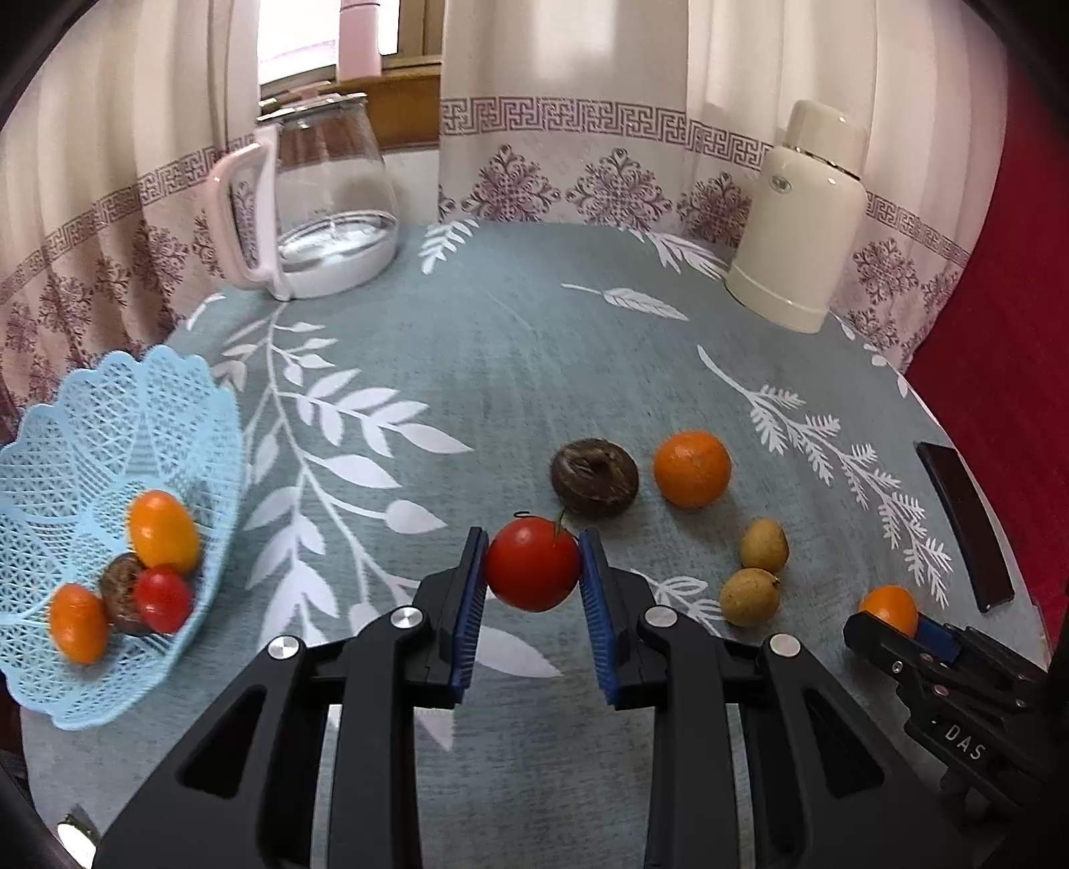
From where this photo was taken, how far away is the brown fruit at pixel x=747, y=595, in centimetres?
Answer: Approximately 14.5 centimetres.
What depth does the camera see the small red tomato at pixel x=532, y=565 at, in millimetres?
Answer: Approximately 107 millimetres.
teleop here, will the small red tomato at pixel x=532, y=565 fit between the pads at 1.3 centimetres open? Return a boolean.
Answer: False
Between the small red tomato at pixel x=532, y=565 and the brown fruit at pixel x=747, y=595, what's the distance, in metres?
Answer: Approximately 0.102 metres.
